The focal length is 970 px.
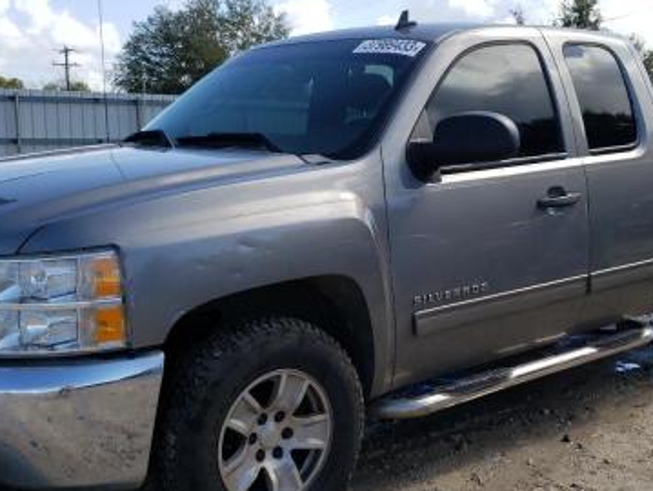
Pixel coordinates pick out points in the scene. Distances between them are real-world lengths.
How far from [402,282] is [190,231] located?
96 centimetres

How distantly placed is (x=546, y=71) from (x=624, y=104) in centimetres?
63

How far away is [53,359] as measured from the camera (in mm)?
2989

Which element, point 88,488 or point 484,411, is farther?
point 484,411

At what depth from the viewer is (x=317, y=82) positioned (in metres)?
4.30

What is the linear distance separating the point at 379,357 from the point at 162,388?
0.90 meters

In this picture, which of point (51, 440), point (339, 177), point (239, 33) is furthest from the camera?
point (239, 33)

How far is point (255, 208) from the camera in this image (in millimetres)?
3332

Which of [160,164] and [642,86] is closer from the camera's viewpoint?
[160,164]

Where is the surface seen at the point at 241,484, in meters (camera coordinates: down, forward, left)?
(0.83, 3.35, 0.30)

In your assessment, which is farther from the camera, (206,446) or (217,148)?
(217,148)

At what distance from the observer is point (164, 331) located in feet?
10.1

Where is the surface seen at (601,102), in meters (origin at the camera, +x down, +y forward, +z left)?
(-0.71, 4.83, -1.36)

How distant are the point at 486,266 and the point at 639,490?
1.15 m

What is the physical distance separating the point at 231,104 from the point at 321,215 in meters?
1.21

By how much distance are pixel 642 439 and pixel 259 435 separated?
7.24 feet

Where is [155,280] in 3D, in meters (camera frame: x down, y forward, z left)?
(0.11, 3.04, 0.53)

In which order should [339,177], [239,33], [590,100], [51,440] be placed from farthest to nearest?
[239,33]
[590,100]
[339,177]
[51,440]

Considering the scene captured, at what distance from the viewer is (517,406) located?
5152 millimetres

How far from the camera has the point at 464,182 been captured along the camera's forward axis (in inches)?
157

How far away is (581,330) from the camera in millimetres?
4747

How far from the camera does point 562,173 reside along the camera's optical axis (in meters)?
4.41

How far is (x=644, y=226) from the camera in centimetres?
484
